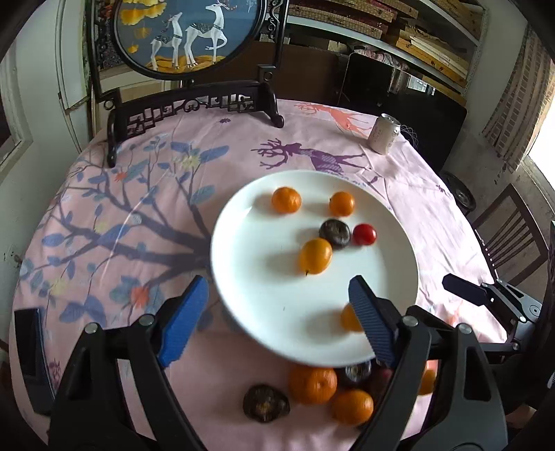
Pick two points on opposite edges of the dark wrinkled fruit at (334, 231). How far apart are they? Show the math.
Physical span ≈ 4.0 cm
Edge pixels: (324, 222), (348, 244)
Span in the image = √((348 − 324)² + (244 − 222)²) = 33 px
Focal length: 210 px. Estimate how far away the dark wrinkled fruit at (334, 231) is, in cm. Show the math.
Depth = focal length × physical span ÷ span in the image = 210 × 4.0 ÷ 33 = 25.5 cm
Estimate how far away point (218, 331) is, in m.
0.185
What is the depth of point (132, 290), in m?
0.191
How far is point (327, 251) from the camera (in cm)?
21.9
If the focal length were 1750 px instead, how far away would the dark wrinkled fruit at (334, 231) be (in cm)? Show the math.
Depth = focal length × physical span ÷ span in the image = 1750 × 4.0 ÷ 33 = 212.1 cm
